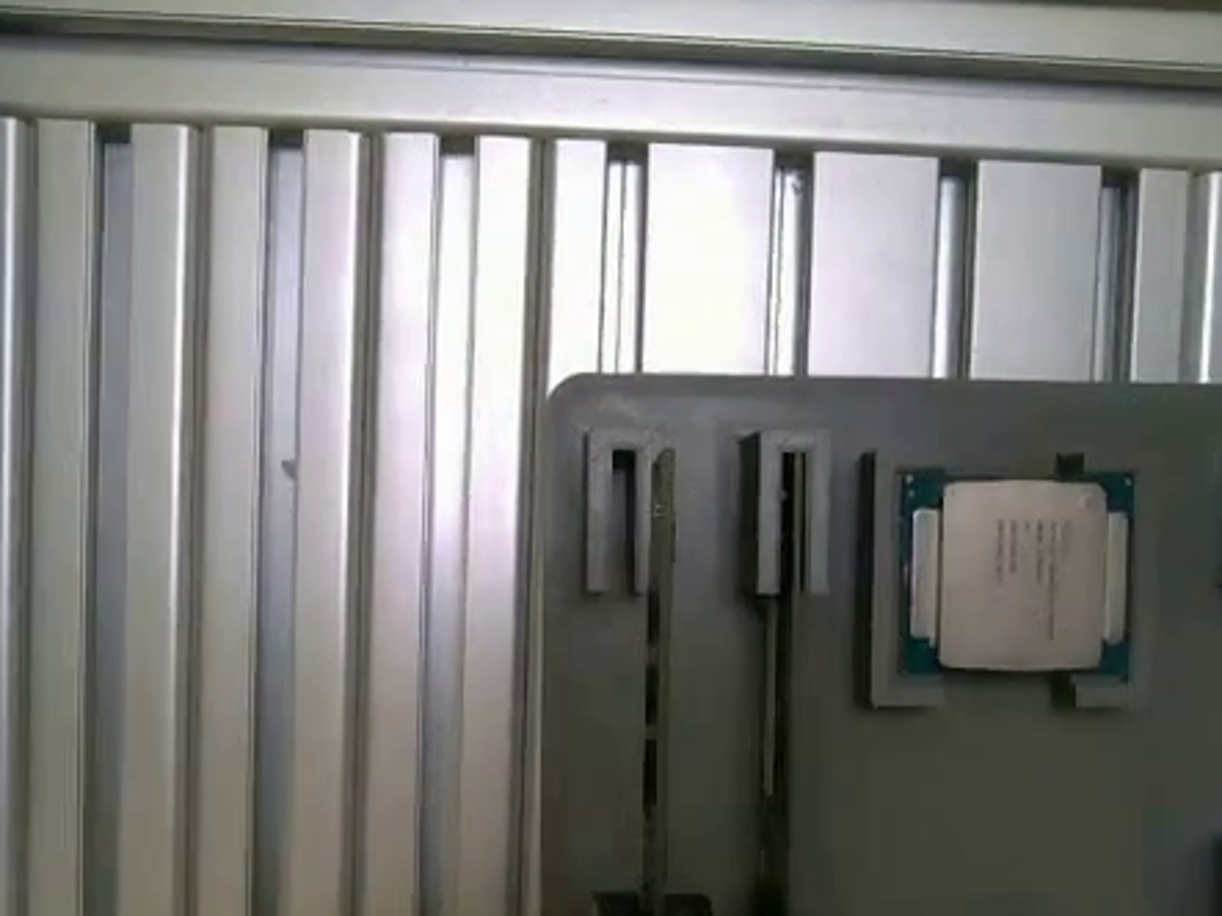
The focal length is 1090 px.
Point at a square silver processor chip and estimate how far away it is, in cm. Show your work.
Pixel: (1024, 572)
Edges: (1017, 481), (1017, 671)
Apparent span = 671 - 481 = 190 px
True span ≈ 4.2 cm
Distance from the camera = focal length * true span / apparent span = 1090 * 4.2 / 190 = 24.1 cm
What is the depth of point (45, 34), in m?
0.252
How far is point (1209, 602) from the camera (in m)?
0.256
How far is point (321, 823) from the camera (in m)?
0.259
